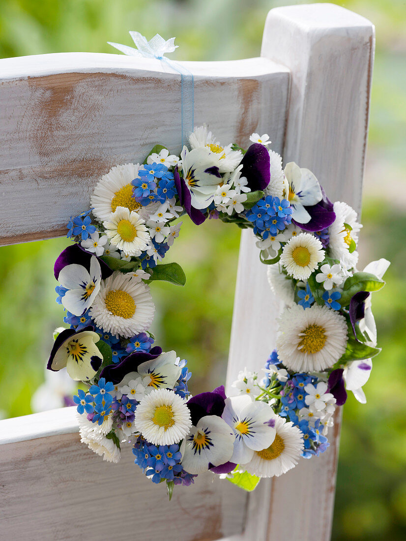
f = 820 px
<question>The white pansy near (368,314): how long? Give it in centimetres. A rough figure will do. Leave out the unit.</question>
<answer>4</answer>
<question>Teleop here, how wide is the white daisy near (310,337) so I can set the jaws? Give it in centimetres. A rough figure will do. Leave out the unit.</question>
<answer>4</answer>
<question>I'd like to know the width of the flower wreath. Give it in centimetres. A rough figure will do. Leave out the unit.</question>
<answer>16</answer>
